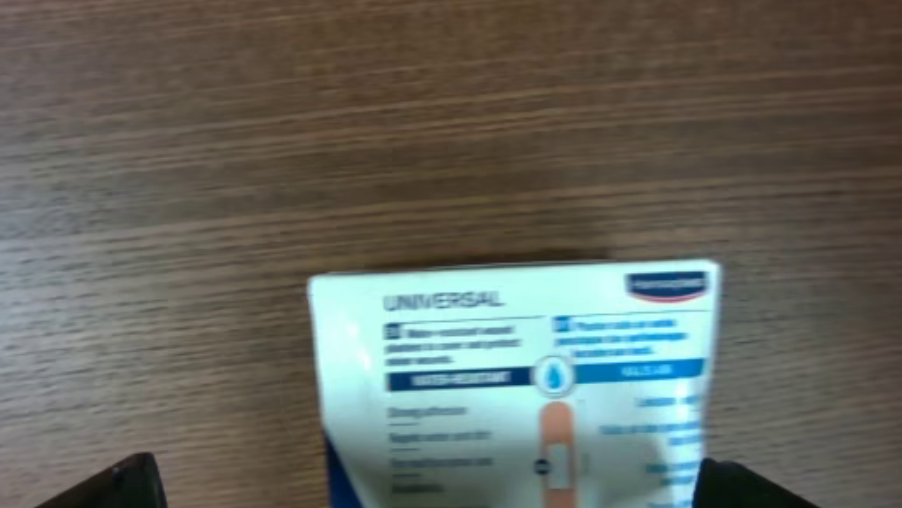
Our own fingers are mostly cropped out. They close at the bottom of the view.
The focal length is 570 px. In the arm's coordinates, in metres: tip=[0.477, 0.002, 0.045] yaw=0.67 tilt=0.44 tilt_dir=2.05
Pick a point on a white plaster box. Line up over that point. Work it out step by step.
White plaster box: at (519, 409)
Going straight down, the gripper lands at: (436, 460)
Gap right in the picture ≈ 0.015 m
Gap up in the picture ≈ 0.010 m
Picture right, in the arm's axes = (cos(yaw), sin(yaw)) = (cos(0.67), sin(0.67)) = (0.784, 0.621)
Picture up, in the arm's axes = (-sin(yaw), cos(yaw)) = (-0.621, 0.784)
Move = gap right × picture right + gap up × picture up = 0.015 × (0.784, 0.621) + 0.010 × (-0.621, 0.784) = (0.006, 0.017) m
Goal = tip + move = (0.477, 0.002) + (0.006, 0.017) = (0.483, 0.019) m
Length of the move = √(0.006² + 0.017²) = 0.018 m
Lined up before the move (within 0.02 m)? 0.018 < 0.02, so yes
